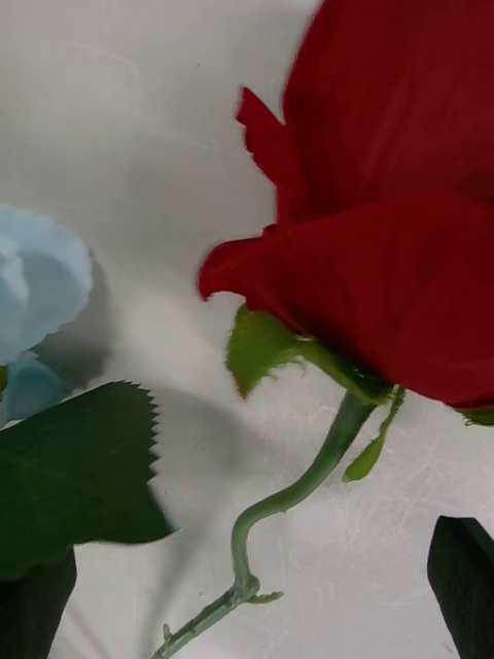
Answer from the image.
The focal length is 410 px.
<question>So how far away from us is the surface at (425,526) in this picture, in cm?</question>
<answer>13.4 centimeters</answer>
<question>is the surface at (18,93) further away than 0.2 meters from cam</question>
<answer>no</answer>
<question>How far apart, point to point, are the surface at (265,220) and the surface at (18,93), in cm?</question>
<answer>6.9 centimeters</answer>
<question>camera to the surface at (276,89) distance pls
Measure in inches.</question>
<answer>3.6 inches</answer>
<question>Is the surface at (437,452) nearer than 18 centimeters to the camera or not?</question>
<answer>yes</answer>
